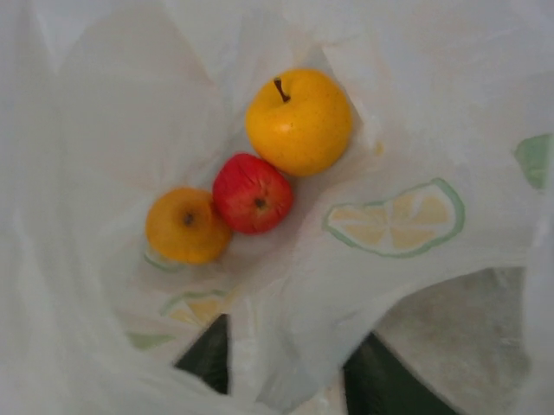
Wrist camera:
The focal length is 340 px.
How much is the width of the red apple at [252, 193]?
About 6.2 cm.
How far is the yellow apple-shaped fruit at [299, 121] away from the red apple at [252, 193]?
About 6.2 cm.
Camera-to-small orange at [184, 225] range?
About 26.1 cm.
